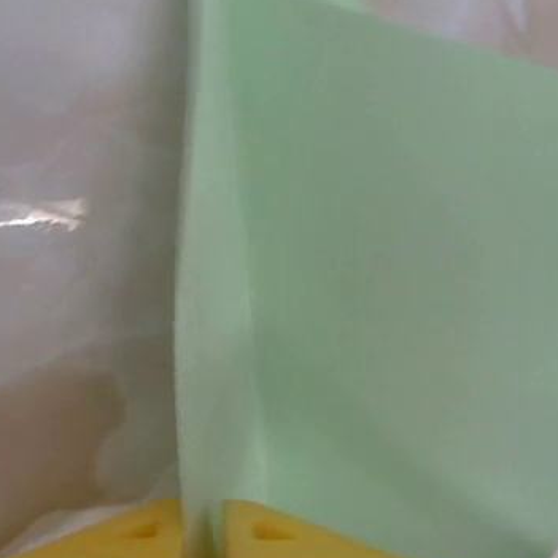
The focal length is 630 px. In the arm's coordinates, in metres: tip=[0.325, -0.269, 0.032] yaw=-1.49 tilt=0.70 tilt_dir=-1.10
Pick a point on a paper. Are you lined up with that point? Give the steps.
Paper: at (420, 280)
Where the gripper would land if lowered straight down: (146, 484)
Error right in the image ≈ 0.066 m
Error up in the image ≈ 0.030 m
Image right, in the arm's axes = (cos(yaw), sin(yaw)) = (cos(-1.49), sin(-1.49)) = (0.081, -0.997)
Image up, in the arm's axes = (-sin(yaw), cos(yaw)) = (0.997, 0.081)
Move = error right · image right + error up · image up = 0.066 · (0.081, -0.997) + 0.030 · (0.997, 0.081) = (0.035, -0.063) m
Target = tip + move = (0.325, -0.269) + (0.035, -0.063) = (0.360, -0.332) m
Length of the move = √(0.035² + (-0.063)²) = 0.072 m
Lined up (within 0.02 m)? 0.072 ≥ 0.02, so no
